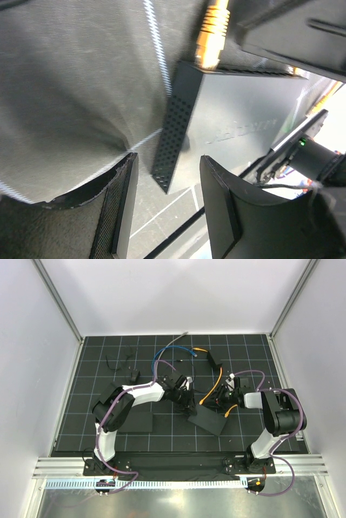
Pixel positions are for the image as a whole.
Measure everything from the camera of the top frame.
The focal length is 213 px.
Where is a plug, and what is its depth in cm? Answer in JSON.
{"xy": [211, 32], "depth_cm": 12.4}
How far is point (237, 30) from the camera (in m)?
0.152
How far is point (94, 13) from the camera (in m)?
0.093
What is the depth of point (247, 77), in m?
0.149
